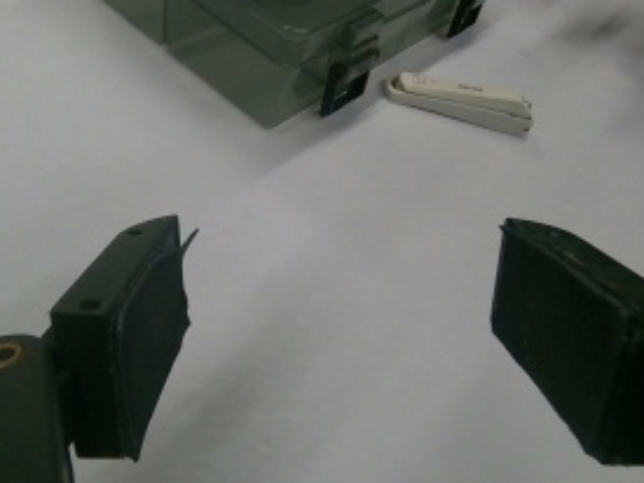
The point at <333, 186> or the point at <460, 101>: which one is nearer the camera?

point at <333, 186>

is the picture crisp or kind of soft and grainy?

kind of soft and grainy

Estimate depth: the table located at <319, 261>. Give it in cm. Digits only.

17.8

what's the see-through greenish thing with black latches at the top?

it's a translucent plastic case or storage box.

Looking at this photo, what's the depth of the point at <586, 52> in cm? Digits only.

33.0

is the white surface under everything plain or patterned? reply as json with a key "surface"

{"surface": "plain"}

